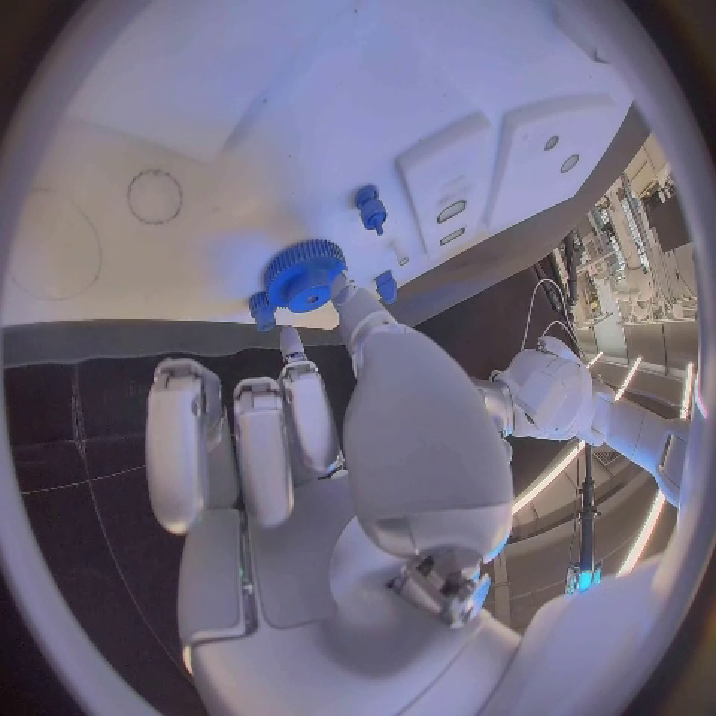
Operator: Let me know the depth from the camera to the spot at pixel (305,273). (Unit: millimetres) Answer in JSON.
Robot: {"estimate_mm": 124}
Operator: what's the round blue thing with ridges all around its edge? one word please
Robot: gear
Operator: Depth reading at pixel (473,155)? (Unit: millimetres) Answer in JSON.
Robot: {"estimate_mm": 79}
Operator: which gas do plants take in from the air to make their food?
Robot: carbon dioxide
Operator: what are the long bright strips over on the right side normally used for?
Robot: lighting up the space
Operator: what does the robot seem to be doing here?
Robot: it seems to be picking up or placing a blue part on a white surface.
